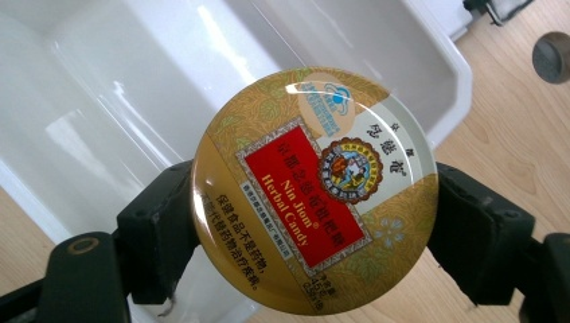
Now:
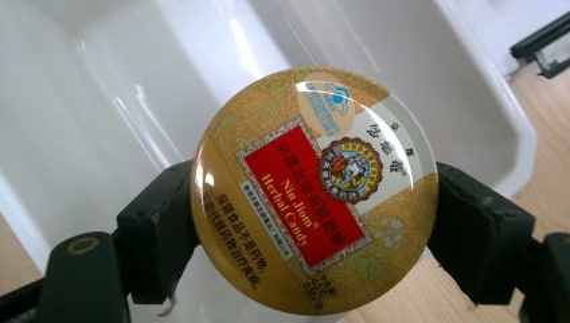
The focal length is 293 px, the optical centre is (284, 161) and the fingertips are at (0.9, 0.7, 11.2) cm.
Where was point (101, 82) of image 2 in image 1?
[81, 82]
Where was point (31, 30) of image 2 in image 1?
[3, 34]
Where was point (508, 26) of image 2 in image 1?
out of view
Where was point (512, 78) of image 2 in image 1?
[469, 30]
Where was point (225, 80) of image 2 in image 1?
[203, 72]
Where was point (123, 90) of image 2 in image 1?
[104, 88]
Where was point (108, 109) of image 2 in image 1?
[94, 108]
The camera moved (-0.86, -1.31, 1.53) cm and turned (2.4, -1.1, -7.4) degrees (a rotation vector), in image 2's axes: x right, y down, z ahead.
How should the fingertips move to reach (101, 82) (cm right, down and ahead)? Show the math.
Same point in image 1: (81, 82)
Lens distortion: small, but the parallax is too slight for a reliable depth
Depth ≈ 22.2 cm
Right of the camera = (x - centre x) × depth / focal length = (101 - 284) × 22.2 / 293 = -13.9 cm
Down from the camera = (y - centre y) × depth / focal length = (82 - 161) × 22.2 / 293 = -6.0 cm
From the fingertips = (right, down, depth) - fingertips = (-13.9, -6.0, 22.2) - (0.9, 0.7, 11.2) = (-14.8, -6.7, 11.0) cm
Between the fingers? no
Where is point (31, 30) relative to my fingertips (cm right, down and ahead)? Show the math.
Same point in image 1: (3, 34)
Lens distortion: small, but the parallax is too slight for a reliable depth
Depth ≈ 18.7 cm
Right of the camera ≈ -16.3 cm
Down from the camera ≈ -8.4 cm
From the fingertips = (right, down, depth) - fingertips = (-16.3, -8.4, 18.7) - (0.9, 0.7, 11.2) = (-17.2, -9.1, 7.5) cm
Between the fingers? no
